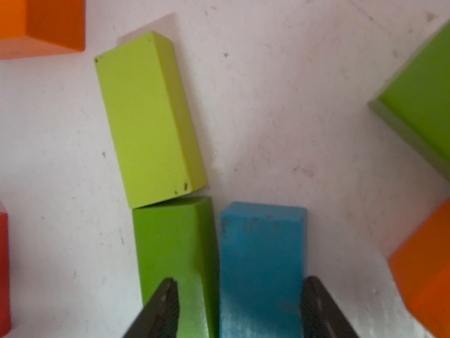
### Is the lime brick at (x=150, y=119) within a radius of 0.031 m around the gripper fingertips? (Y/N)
N

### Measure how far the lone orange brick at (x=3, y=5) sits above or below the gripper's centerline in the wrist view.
It's 0.076 m up.

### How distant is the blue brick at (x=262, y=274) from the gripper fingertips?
roughly 0.010 m

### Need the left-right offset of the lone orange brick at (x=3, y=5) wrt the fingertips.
Maybe 0.095 m left.

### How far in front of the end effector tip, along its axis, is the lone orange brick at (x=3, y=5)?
Roughly 0.060 m ahead of the tips.

